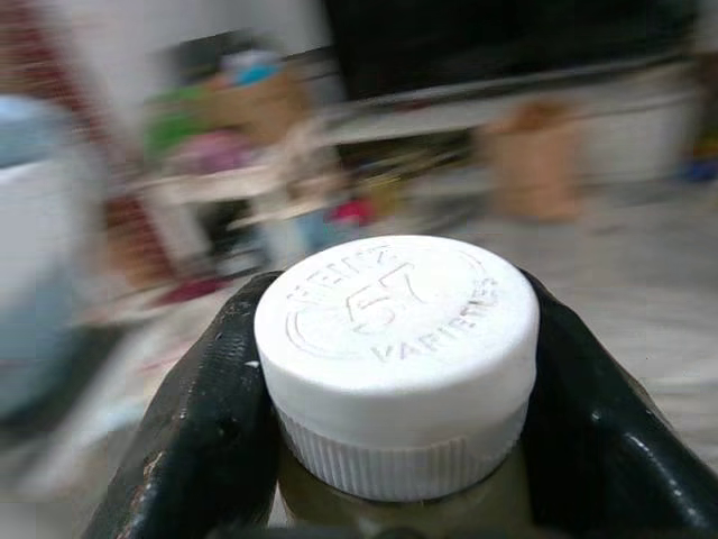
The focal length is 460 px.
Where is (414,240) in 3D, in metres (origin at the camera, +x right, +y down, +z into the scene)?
(0.008, -0.004, 0.076)

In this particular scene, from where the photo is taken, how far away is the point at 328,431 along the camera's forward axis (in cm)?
5.6

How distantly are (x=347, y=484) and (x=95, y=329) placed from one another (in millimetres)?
989

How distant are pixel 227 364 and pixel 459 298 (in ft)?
0.108

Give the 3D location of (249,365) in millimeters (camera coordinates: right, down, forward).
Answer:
(-16, 14, 63)

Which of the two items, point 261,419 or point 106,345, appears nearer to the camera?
point 261,419

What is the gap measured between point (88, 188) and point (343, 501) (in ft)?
3.040

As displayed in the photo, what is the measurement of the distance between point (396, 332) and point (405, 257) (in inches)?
0.64

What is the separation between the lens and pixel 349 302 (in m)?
0.064

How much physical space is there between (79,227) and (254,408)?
0.905m

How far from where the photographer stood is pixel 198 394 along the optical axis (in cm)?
5.8

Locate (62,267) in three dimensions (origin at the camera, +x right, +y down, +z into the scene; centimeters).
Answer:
(-52.4, 0.3, 79.6)

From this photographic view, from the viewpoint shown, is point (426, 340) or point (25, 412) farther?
point (25, 412)

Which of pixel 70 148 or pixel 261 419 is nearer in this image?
pixel 261 419

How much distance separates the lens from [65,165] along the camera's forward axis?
79.9 centimetres

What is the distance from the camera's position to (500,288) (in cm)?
6.4

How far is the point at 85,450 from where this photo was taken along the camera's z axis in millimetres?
776

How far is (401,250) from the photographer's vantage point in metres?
0.074

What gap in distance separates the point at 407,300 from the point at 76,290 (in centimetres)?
94.5

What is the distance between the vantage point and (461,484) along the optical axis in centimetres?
6.0

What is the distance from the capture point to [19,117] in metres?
0.756
